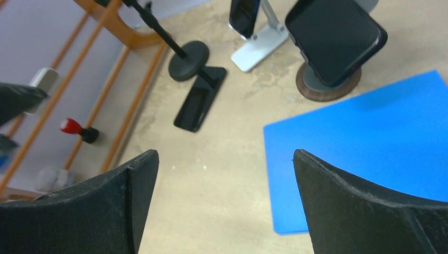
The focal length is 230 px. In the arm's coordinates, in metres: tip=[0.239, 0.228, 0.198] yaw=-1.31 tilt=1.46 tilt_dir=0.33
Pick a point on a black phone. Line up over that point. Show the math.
Black phone: pixel (338, 36)
Spot straight below the gripper: (302, 210)
Offset right in the image ~ 0.093 m
Offset up in the image ~ 0.155 m
Image right, in the arm's axes = (cos(yaw), sin(yaw)) = (cos(-1.31), sin(-1.31)) = (0.258, -0.966)
Image up, in the arm's axes = (-sin(yaw), cos(yaw)) = (0.966, 0.258)
Move = offset right * image right + offset up * image up = 0.093 * (0.258, -0.966) + 0.155 * (0.966, 0.258) = (0.174, -0.050) m
Target = tip + move = (0.239, 0.228) + (0.174, -0.050) = (0.413, 0.178) m
Length of the move = sqrt(0.174**2 + (-0.050)**2) = 0.181 m
Already lined up (within 0.02 m)? 0.181 >= 0.02, so no
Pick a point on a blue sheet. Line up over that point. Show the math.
Blue sheet: pixel (377, 134)
Spot straight below the gripper: (302, 210)
Offset right in the image ~ 0.106 m
Offset up in the image ~ 0.076 m
Image right, in the arm's axes = (cos(yaw), sin(yaw)) = (cos(-1.31), sin(-1.31)) = (0.258, -0.966)
Image up, in the arm's axes = (-sin(yaw), cos(yaw)) = (0.966, 0.258)
Move = offset right * image right + offset up * image up = 0.106 * (0.258, -0.966) + 0.076 * (0.966, 0.258) = (0.101, -0.083) m
Target = tip + move = (0.239, 0.228) + (0.101, -0.083) = (0.340, 0.145) m
Length of the move = sqrt(0.101**2 + (-0.083)**2) = 0.131 m
Already lined up (within 0.02 m)? 0.131 >= 0.02, so no
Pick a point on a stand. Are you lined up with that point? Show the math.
Stand: pixel (266, 41)
Spot straight below the gripper: (302, 210)
Offset right in the image ~ -0.012 m
Offset up in the image ~ 0.311 m
Image right, in the arm's axes = (cos(yaw), sin(yaw)) = (cos(-1.31), sin(-1.31)) = (0.258, -0.966)
Image up, in the arm's axes = (-sin(yaw), cos(yaw)) = (0.966, 0.258)
Move = offset right * image right + offset up * image up = -0.012 * (0.258, -0.966) + 0.311 * (0.966, 0.258) = (0.297, 0.092) m
Target = tip + move = (0.239, 0.228) + (0.297, 0.092) = (0.536, 0.320) m
Length of the move = sqrt(0.297**2 + 0.092**2) = 0.311 m
Lined up (within 0.02 m)? 0.311 >= 0.02, so no
